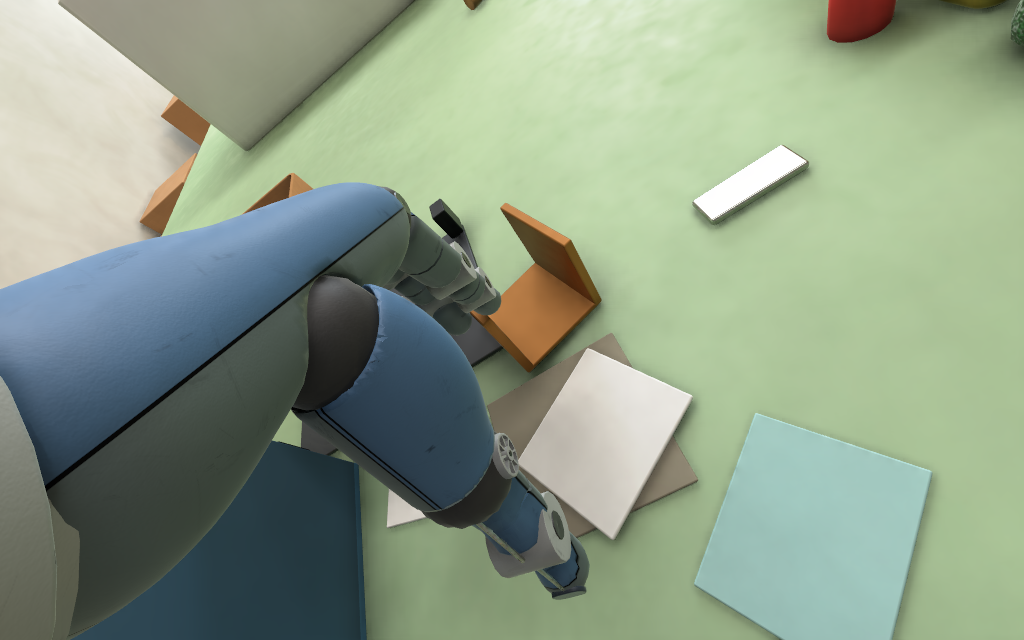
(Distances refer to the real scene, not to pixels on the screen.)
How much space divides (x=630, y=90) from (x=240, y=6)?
121.4 centimetres

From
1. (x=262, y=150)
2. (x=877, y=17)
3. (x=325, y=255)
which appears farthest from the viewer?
(x=262, y=150)

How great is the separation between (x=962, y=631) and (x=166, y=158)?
18.169 ft

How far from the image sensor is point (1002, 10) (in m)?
0.34

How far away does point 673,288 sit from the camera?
1.212 ft

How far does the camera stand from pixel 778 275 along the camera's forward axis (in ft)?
1.08

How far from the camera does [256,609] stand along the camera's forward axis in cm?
29.9

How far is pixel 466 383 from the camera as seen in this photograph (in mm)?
134

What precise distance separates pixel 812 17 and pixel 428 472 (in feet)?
1.92

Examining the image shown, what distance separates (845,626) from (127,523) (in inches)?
12.35

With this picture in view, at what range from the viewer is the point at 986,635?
20.0 cm

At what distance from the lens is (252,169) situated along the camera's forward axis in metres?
1.27

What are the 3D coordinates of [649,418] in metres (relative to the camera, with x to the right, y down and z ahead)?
(0.106, 0.076, 0.320)

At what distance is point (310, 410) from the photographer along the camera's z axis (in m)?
0.12

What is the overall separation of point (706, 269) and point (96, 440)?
0.38 m

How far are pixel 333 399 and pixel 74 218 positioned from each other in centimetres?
427.0

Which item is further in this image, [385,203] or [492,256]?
[492,256]

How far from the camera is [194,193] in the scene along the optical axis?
1.51 meters

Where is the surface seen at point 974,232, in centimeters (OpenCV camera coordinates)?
(30.8, -5.8, 27.8)

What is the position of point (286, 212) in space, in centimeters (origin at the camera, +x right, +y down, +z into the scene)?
(-6.5, -3.1, 12.0)

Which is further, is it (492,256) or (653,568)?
(492,256)

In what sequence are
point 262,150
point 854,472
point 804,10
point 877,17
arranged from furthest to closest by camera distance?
1. point 262,150
2. point 804,10
3. point 877,17
4. point 854,472

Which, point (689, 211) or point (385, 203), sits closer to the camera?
point (385, 203)
